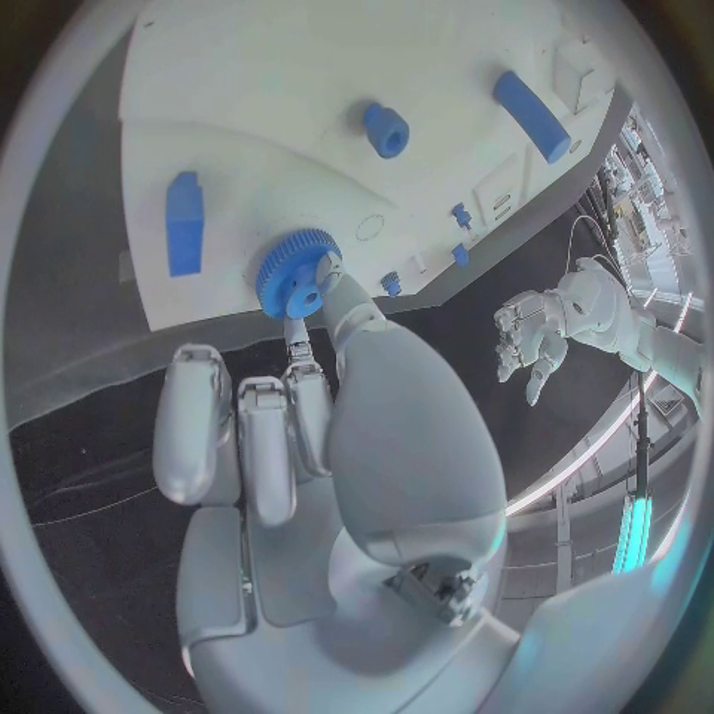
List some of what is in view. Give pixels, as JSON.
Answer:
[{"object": "blue gear", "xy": [298, 271]}]

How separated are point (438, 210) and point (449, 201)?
1.3 centimetres

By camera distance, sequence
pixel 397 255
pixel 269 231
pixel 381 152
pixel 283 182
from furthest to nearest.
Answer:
pixel 397 255 → pixel 269 231 → pixel 283 182 → pixel 381 152

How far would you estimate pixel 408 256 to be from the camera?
8.24 inches

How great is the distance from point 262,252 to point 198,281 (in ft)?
0.133

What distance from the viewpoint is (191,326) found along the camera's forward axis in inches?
5.06

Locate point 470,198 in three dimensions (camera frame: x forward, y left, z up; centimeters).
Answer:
(15.1, -11.6, 12.3)

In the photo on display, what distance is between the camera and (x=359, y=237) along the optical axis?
139 millimetres

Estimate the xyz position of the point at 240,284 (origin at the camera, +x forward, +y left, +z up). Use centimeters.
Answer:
(11.7, 7.2, 3.8)

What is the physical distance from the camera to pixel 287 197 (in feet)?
0.271

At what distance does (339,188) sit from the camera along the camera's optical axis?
92 mm

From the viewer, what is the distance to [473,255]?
1.087 ft

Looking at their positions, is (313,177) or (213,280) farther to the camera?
(213,280)

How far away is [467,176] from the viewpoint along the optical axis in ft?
0.391

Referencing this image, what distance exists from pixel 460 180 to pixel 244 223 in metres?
0.156

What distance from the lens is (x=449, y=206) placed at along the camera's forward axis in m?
0.150

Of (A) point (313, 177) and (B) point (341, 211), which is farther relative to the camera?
(B) point (341, 211)

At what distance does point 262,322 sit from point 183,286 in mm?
103
